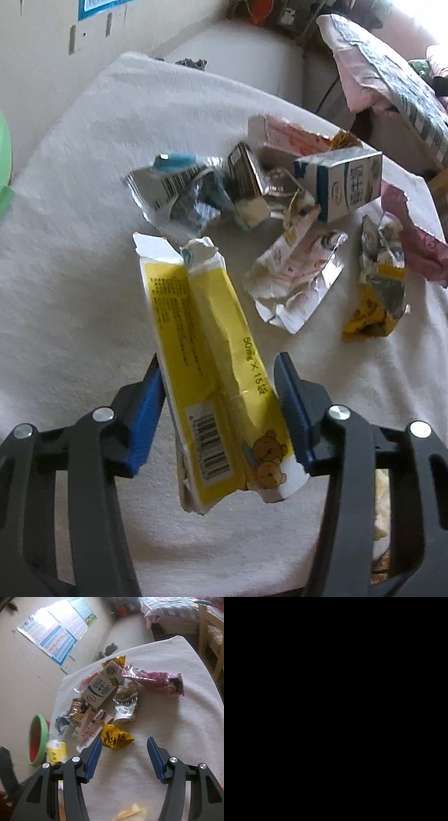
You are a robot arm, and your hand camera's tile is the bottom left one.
1. Does the gold snack packet at (115, 738) surpass 3.9 inches in width? (yes/no)
No
2. How distant is the pink foil bag at (158, 681) from the gold snack packet at (115, 738)?
distance from the gold snack packet at (115, 738) to the pink foil bag at (158, 681) is roughly 5.2 inches
